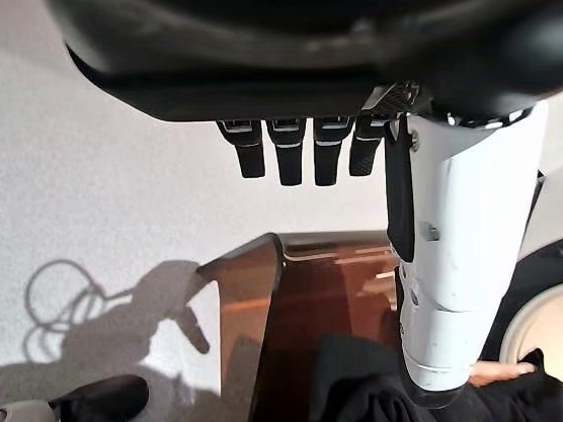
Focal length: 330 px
Input: I'm trying to figure out if pixel (x=343, y=347) or pixel (x=15, y=49) is closer to the camera. Which?
Output: Pixel (x=343, y=347)
Input: Which of these two is further from the camera: pixel (x=237, y=417), pixel (x=291, y=335)?
Output: Pixel (x=237, y=417)
Input: pixel (x=157, y=219) vs pixel (x=2, y=227), which is further away
Output: Pixel (x=157, y=219)
Input: what depth is pixel (x=20, y=364) at
(in inches)
Output: 18.4 inches
Input: how far is it pixel (x=2, y=227) to pixel (x=343, y=347)
(in inches)
Output: 21.3 inches
Input: Quick check: how far is pixel (x=291, y=335) from pixel (x=20, y=364)? (in inches)
Output: 15.5 inches
